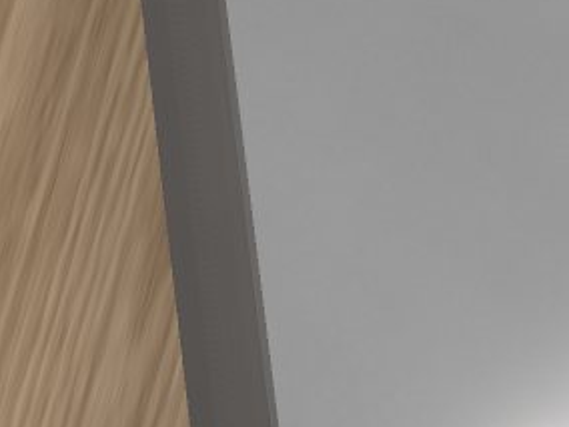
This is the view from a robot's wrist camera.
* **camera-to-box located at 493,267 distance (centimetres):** 13.3
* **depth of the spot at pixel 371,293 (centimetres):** 12.3
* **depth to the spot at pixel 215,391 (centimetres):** 13.3
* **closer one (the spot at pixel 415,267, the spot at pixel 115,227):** spot at pixel 415,267
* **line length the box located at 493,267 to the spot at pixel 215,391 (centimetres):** 4.7
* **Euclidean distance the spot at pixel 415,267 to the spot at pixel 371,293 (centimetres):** 0.8
